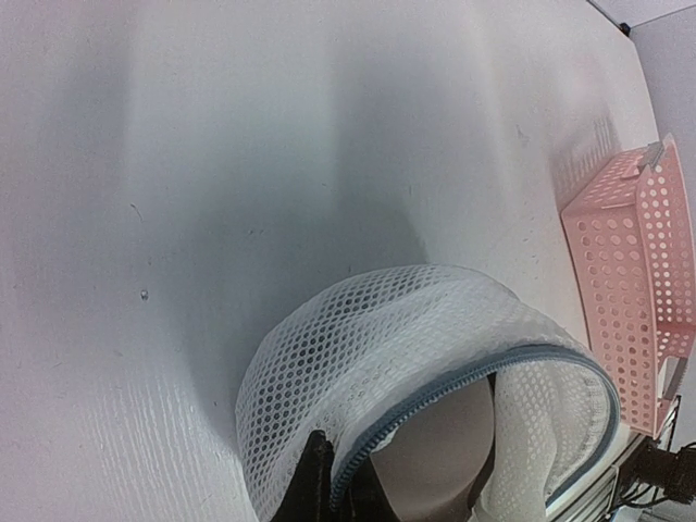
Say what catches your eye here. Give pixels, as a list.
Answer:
- laundry bag (435,326)

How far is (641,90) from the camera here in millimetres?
448

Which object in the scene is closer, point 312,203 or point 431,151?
point 312,203

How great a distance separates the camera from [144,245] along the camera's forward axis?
16.1 cm

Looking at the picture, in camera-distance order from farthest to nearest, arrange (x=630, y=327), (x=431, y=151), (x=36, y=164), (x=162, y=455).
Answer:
1. (x=630, y=327)
2. (x=431, y=151)
3. (x=162, y=455)
4. (x=36, y=164)

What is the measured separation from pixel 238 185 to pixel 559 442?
199 mm

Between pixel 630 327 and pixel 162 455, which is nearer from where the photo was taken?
pixel 162 455

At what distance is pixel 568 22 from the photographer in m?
0.344

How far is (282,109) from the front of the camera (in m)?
0.191

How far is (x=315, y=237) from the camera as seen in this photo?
7.80 inches

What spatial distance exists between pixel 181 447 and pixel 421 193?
0.668ft

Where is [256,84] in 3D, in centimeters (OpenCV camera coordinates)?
(-4.5, -9.3, 18.5)

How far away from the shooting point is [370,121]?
0.214 m

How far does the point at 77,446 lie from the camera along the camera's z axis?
140mm

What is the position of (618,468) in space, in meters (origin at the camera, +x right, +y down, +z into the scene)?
(0.415, 0.316, 0.379)

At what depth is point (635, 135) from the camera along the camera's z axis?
1.345ft

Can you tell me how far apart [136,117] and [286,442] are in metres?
0.162

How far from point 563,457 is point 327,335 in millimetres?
125
